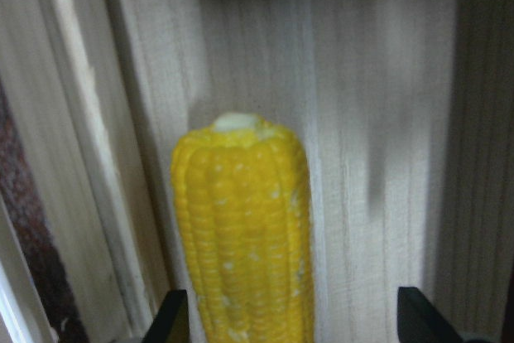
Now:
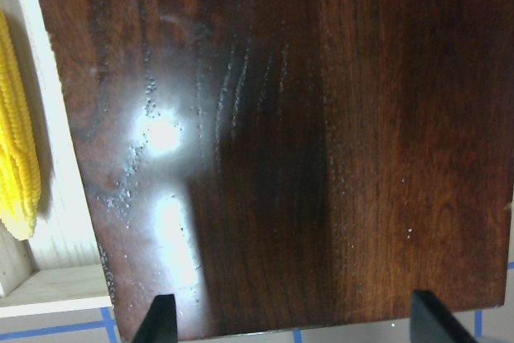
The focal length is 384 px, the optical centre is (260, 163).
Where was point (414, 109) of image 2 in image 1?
out of view
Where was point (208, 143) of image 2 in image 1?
out of view
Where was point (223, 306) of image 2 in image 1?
out of view
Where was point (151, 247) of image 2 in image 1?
out of view
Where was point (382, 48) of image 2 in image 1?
out of view
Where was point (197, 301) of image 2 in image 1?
out of view
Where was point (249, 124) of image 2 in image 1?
out of view
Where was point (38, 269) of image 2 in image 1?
out of view
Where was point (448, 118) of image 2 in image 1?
out of view
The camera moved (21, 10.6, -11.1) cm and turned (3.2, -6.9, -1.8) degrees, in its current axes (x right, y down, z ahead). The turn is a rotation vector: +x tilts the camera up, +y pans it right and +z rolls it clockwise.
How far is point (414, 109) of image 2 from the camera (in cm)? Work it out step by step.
Same point in image 1: out of view, so can't triangulate
Depth by eye ~ 21.1 cm
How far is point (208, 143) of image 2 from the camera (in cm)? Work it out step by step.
Same point in image 1: out of view, so can't triangulate
Depth by eye ~ 21.5 cm
